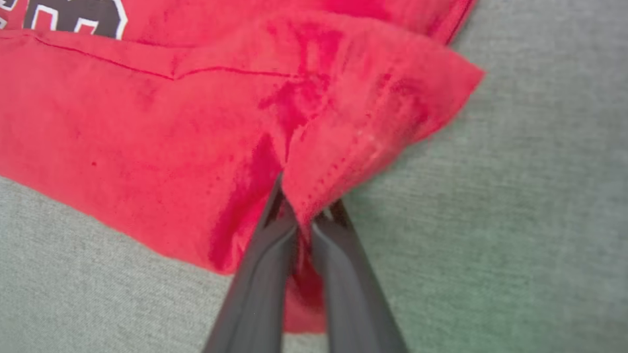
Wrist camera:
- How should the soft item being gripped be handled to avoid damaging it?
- Grip it gently and avoid tugging
- Depth reading at the garment at [142, 123]? No need to be exact. Answer in a sentence.
- The depth is 128 mm.
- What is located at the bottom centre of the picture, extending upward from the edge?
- A pair of grey gripper jaws
- Estimate, in the real 3D scene, the distance from the point at [562, 33] to the garment at [142, 123]. No need to be exact. Tell me briefly.
- Just about 149 mm.
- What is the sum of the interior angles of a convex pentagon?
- The interior angles of a convex pentagon add up to 540 degrees.
- Please tell me the depth of the point at [581, 69] as seen from the camera. No need to be exact. Tell me briefly.
- Depth: 92 mm.
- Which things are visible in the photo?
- Red fabric, gripper jaws, greyish-green surface
- For my depth test, please say which of the point at [119, 67] and the point at [453, 215] is the farther object. Answer in a sentence.
- The point at [119, 67] is farther.
